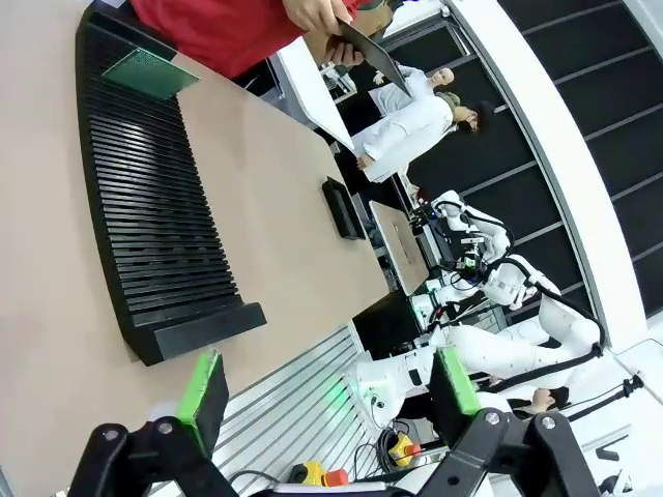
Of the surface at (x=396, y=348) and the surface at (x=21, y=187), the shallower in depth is the surface at (x=21, y=187).
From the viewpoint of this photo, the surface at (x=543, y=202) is 442 centimetres away.
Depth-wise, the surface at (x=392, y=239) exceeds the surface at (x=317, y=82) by 62 centimetres.
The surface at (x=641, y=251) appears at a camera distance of 384 centimetres.
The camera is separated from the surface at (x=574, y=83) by 397 centimetres.
